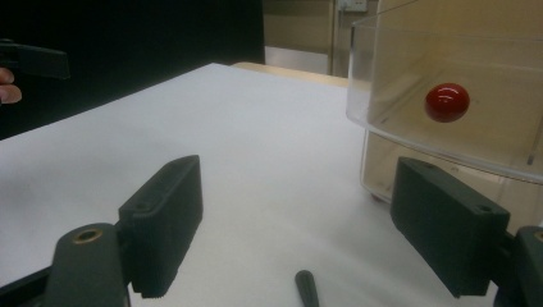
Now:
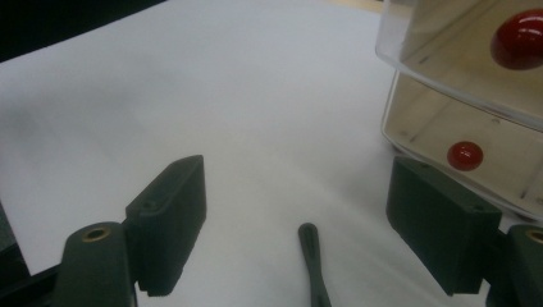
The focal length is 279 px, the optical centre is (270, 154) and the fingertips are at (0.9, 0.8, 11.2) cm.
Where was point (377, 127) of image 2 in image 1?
[356, 180]
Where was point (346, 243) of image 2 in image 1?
[341, 286]
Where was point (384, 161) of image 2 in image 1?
[367, 210]
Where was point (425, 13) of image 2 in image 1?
[381, 87]
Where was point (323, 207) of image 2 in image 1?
[316, 255]
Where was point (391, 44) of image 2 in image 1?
[358, 109]
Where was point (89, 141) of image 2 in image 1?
[85, 205]
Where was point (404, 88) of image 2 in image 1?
[374, 146]
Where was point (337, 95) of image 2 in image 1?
[318, 156]
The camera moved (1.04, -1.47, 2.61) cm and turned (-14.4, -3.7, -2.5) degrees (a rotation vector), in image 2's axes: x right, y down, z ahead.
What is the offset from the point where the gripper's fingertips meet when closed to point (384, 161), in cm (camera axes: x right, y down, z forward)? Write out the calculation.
Same point in image 1: (367, 210)
Lens distortion: small
With the camera's turn undone = (367, 210) rotated by (14.4, 3.7, 2.5) degrees = (384, 144)
Shift in y = 144 - 161 = -17 px
Pixels from centre = 144 - 154 = -10 px
Depth = (focal length · move down - pixels from centre · move ahead) / shift = (279 · (-1.47) - (-10) · 2.61) / (-17) = (-410.13 - (-26.1)) / (-17) = -384.03 / (-17) = 22.6 cm
Right of the camera = (x - centre x) · depth / focal length = (384 - 270) · 22.6 / 279 = 9.2 cm
Down from the camera = (y - centre y) · depth / focal length = (161 - 154) · 22.6 / 279 = 0.6 cm
From the fingertips = (right, down, depth) - fingertips = (9.2, 0.6, 22.6) - (0.9, 0.8, 11.2) = (8.3, -0.2, 11.4) cm
If I closed now, would that point be between the fingertips? no
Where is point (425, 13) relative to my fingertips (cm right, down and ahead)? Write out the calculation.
Same point in image 1: (381, 87)
Lens distortion: small
With the camera's turn undone = (381, 87) rotated by (14.4, 3.7, 2.5) degrees = (420, 9)
Shift in x = 420 - 425 = -5 px, too small to triangulate
Depth by eye ≈ 14.7 cm
Right of the camera ≈ 8.3 cm
Down from the camera ≈ -7.5 cm
From the fingertips = (right, down, depth) - fingertips = (8.3, -7.5, 14.7) - (0.9, 0.8, 11.2) = (7.4, -8.3, 3.5) cm
If I closed now, would that point be between the fingertips? no
